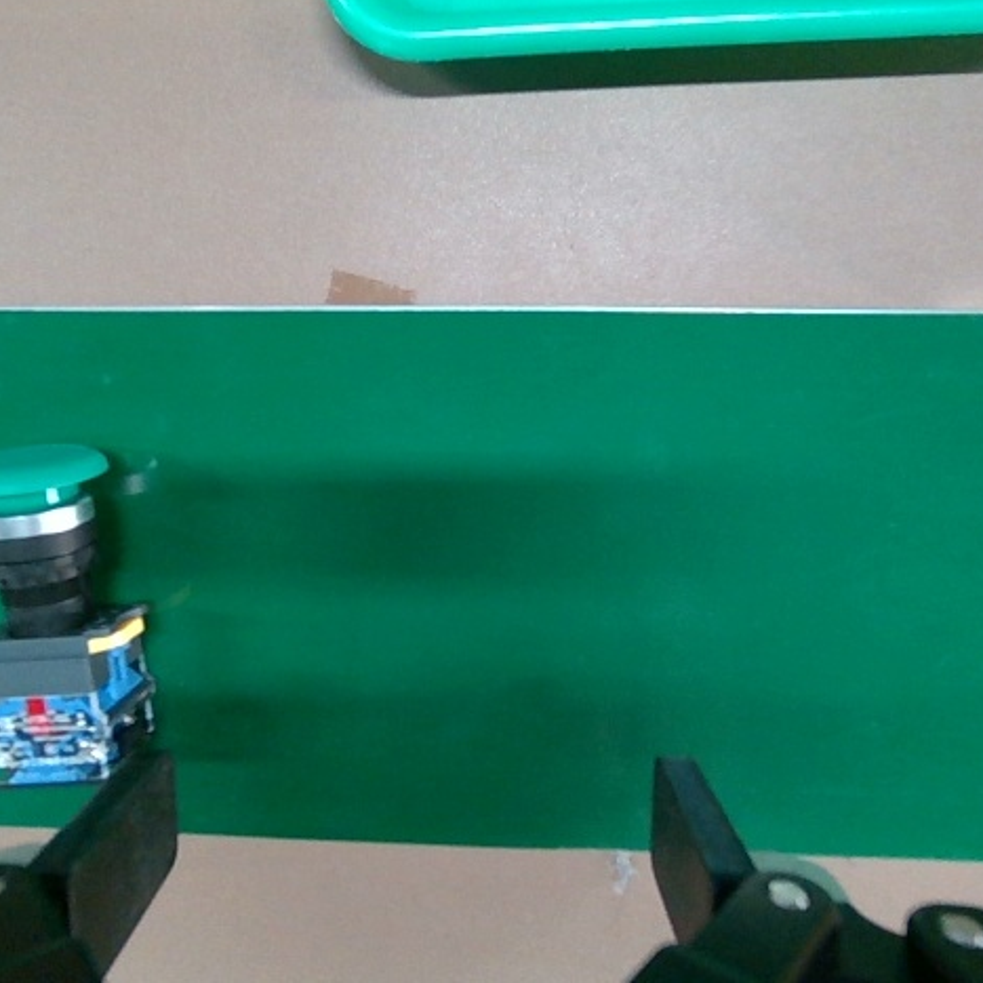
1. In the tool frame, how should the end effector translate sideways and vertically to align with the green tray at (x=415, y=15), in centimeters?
left by 0.6 cm, up by 19.2 cm
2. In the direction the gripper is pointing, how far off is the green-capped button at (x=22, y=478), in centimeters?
about 4.2 cm
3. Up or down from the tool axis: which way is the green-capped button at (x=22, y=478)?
up
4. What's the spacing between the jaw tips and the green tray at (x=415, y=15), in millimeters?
about 220 mm
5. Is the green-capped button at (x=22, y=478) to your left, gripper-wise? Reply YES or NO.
YES
